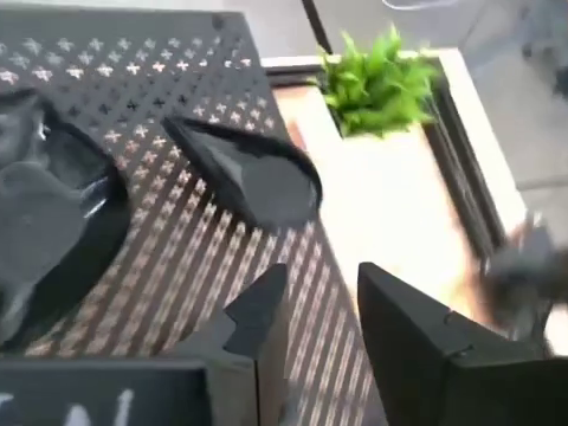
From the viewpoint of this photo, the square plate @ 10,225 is 16 cm away.
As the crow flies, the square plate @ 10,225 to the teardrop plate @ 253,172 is 12 cm.
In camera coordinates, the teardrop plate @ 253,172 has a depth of 22 cm.
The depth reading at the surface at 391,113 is 35 cm.
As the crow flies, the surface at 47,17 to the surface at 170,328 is 18 cm.
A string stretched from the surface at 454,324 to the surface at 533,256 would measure 64 cm.
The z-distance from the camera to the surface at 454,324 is 7 cm.
